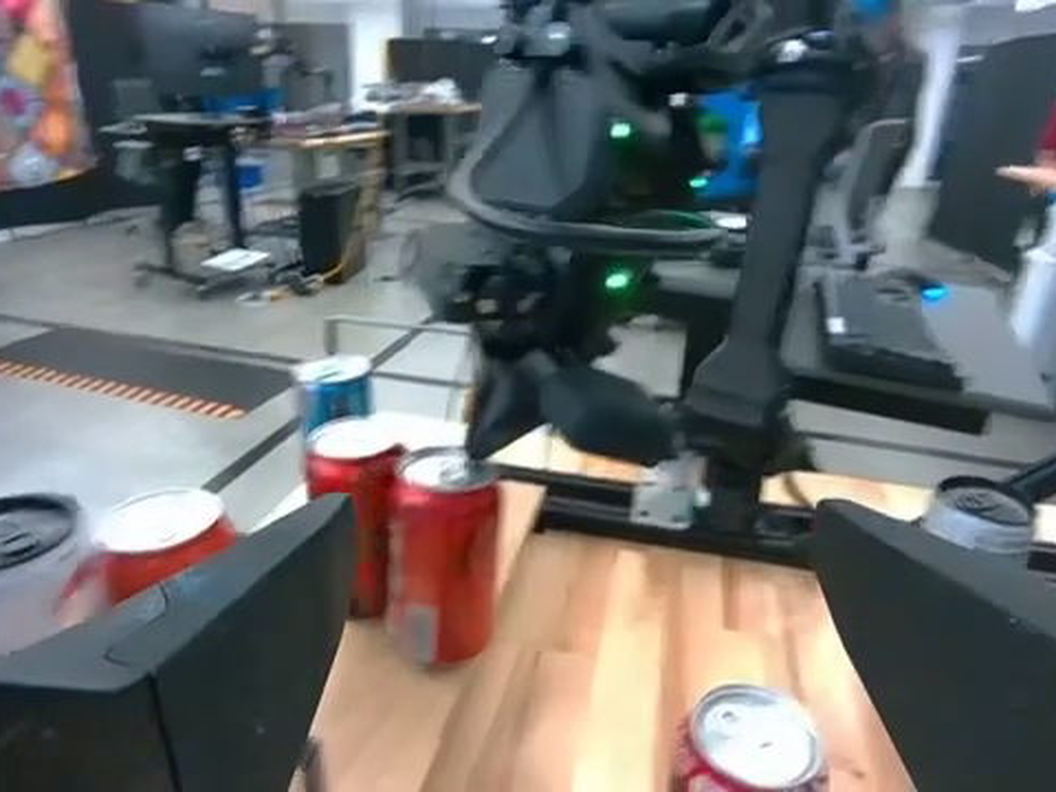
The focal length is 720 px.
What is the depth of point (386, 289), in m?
4.383
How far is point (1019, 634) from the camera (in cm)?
6.8
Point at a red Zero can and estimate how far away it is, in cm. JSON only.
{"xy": [445, 485], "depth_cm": 40.0}
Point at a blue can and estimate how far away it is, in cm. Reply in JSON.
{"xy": [333, 377], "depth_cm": 49.3}
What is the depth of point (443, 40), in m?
5.579
